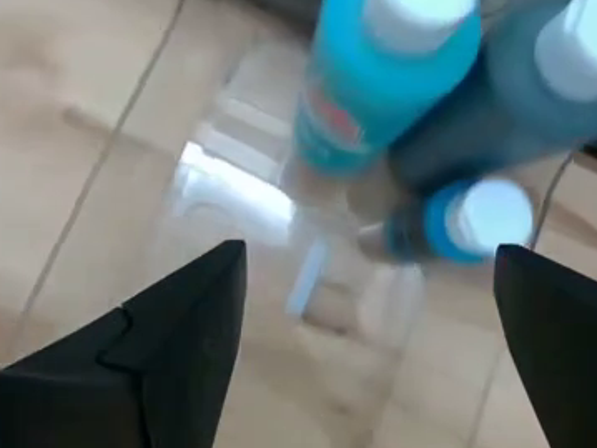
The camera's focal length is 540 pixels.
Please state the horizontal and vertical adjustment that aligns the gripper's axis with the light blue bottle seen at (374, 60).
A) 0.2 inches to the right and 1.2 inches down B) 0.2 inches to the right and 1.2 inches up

B

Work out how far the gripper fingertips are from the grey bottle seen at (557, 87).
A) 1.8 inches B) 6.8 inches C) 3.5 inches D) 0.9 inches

C

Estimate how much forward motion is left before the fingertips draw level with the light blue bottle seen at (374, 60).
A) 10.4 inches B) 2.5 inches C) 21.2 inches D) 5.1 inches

B

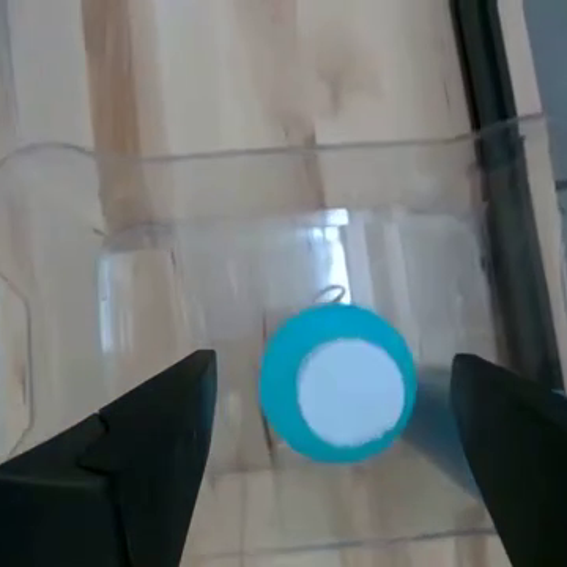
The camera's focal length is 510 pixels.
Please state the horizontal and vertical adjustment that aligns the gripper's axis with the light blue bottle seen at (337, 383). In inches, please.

0.1 inches to the right and 0.6 inches down

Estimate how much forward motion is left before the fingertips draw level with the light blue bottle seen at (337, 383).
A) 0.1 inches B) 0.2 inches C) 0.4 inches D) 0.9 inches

D

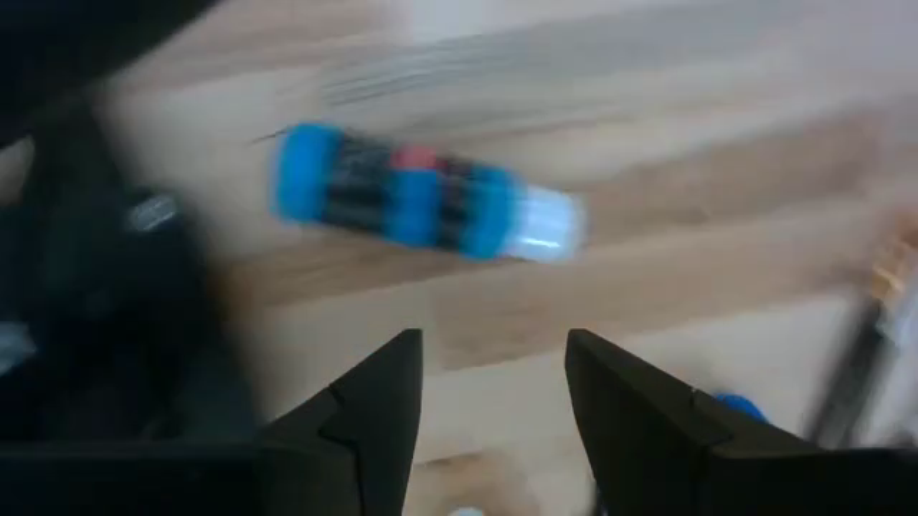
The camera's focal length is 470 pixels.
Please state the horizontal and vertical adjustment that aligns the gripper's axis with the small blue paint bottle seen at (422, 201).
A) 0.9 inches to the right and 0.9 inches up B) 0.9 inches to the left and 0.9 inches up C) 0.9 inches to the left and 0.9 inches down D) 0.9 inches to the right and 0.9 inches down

B

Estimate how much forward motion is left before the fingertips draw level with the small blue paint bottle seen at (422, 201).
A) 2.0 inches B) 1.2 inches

A

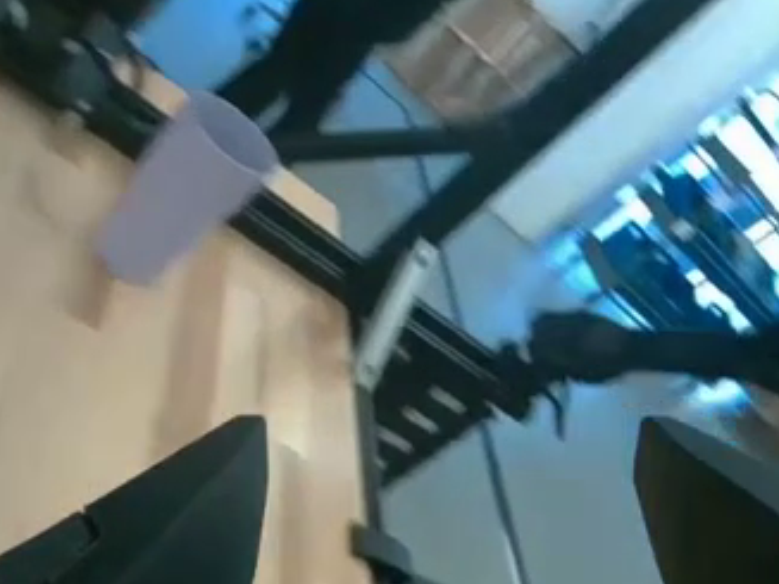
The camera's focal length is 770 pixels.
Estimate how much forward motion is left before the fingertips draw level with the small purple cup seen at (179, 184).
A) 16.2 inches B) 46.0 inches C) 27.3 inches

A

